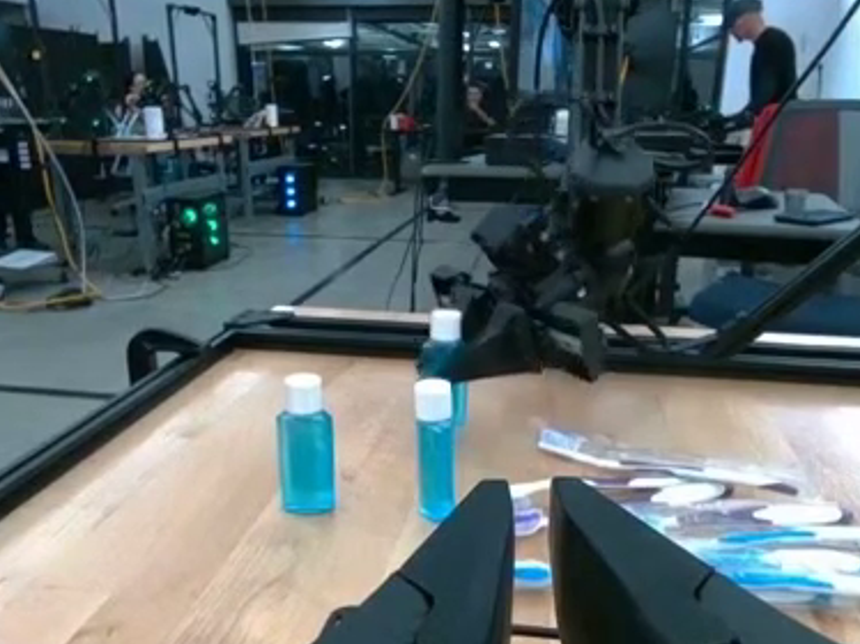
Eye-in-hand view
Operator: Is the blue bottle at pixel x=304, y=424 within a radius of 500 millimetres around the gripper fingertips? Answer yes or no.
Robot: Yes
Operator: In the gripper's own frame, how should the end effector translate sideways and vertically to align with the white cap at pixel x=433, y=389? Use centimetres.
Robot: Aligning the claw with the white cap at pixel x=433, y=389 in gripper coordinates takes 2.5 centimetres left and 10.9 centimetres down.
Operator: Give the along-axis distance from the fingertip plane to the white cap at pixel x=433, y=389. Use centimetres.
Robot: 32.6 centimetres forward.
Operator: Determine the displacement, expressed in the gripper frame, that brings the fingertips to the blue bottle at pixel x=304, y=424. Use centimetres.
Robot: In the end effector's own frame, reaching the blue bottle at pixel x=304, y=424 takes a move of 10.6 centimetres left, 13.3 centimetres down and 32.8 centimetres forward.
